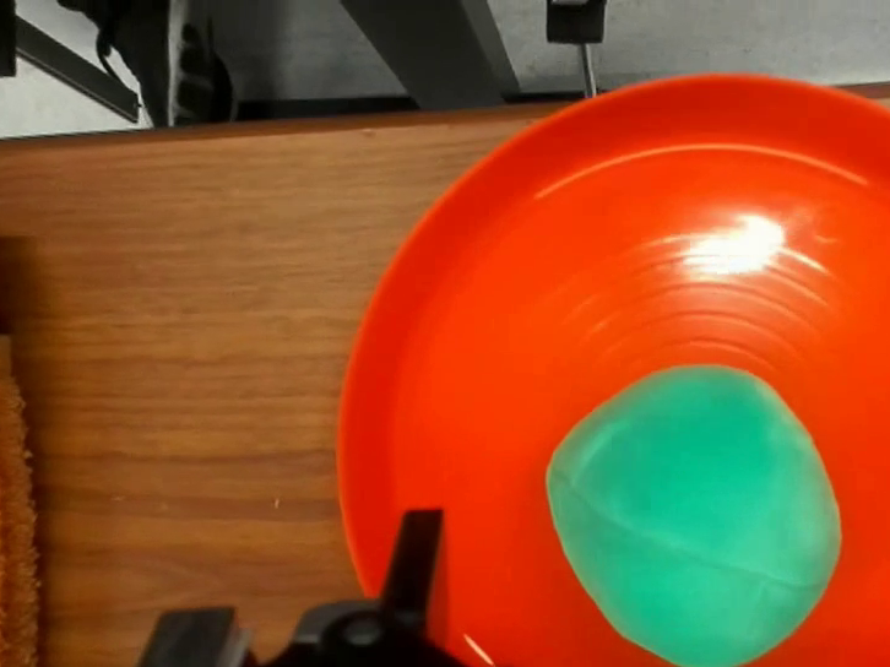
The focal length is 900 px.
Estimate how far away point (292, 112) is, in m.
0.959
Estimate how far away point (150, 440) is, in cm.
25.9
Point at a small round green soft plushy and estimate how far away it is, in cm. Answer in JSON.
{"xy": [694, 506], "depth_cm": 18.1}
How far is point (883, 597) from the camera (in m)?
0.235
